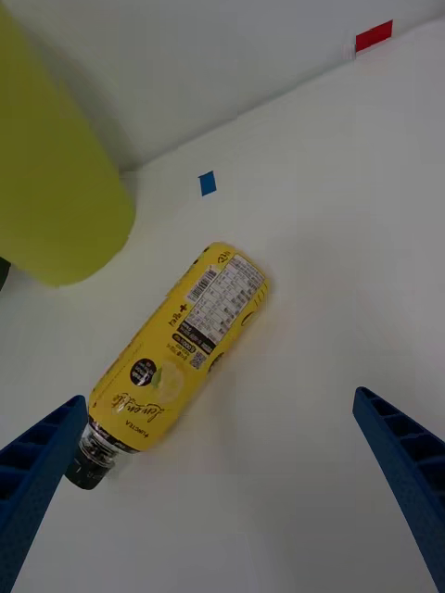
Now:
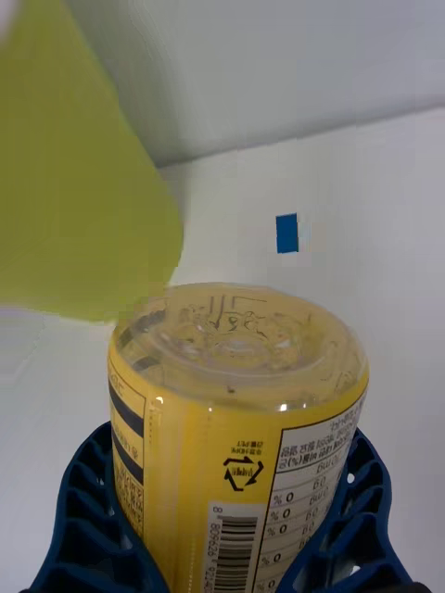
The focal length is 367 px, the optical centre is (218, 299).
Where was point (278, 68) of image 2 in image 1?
[184, 85]
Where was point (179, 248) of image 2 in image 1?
[134, 213]
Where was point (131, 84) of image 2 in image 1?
[91, 114]
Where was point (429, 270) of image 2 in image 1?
[304, 172]
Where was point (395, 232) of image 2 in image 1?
[279, 159]
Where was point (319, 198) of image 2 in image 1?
[227, 158]
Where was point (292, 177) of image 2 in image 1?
[209, 153]
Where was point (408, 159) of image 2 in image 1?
[283, 121]
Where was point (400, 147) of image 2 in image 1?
[277, 116]
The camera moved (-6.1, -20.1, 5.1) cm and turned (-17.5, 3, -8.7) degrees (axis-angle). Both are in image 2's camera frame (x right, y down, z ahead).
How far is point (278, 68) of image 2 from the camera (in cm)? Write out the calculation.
Same point in image 1: (184, 85)
Lens distortion: small
Corrected for the turn = (184, 85) rotated by (17.5, -3, 8.7) degrees = (205, -112)
Shift in y = -112 - 68 = -180 px
Pixels from centre = -112 - 299 = -411 px
Depth = (focal length × move down - pixels from centre × move ahead) / shift = (367 × (-20.1) - (-411) × 5.1) / (-180) = (-7376.7 - (-2096.1)) / (-180) = -5280.6 / (-180) = 29.3 cm
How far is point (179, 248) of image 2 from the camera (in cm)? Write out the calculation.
Same point in image 1: (134, 213)
Lens distortion: small
Corrected for the turn = (134, 213) rotated by (17.5, -3, 8.7) degrees = (126, 63)
Shift in y = 63 - 248 = -185 px
Pixels from centre = 63 - 299 = -236 px
Depth = (focal length × move down - pixels from centre × move ahead) / shift = (367 × (-20.1) - (-236) × 5.1) / (-185) = (-7376.7 - (-1203.6)) / (-185) = -6173.1 / (-185) = 33.4 cm
